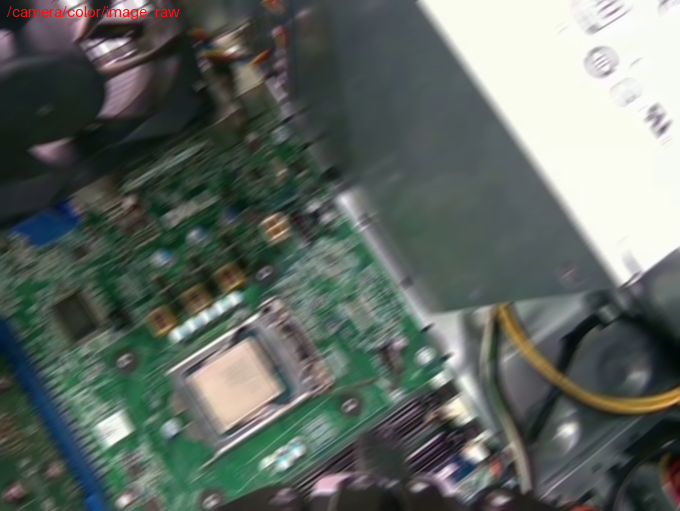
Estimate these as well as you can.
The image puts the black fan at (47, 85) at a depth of five inches.
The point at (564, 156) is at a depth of four inches.
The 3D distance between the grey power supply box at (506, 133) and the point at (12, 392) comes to eight inches.
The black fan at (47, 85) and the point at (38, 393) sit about six inches from each other.
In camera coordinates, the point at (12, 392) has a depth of eight inches.
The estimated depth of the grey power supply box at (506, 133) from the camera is four inches.
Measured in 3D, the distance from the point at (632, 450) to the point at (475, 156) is eight inches.
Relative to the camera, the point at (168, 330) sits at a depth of eight inches.
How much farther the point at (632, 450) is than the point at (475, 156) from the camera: four inches.
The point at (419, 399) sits eight inches from the camera.
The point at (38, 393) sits eight inches from the camera.
